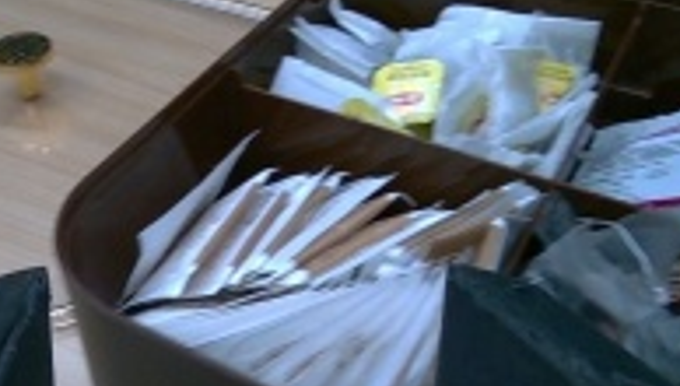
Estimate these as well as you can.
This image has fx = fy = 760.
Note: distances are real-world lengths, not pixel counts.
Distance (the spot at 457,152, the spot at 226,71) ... 91 mm
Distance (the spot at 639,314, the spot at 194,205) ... 139 mm
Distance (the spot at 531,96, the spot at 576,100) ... 21 mm
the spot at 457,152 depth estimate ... 277 mm
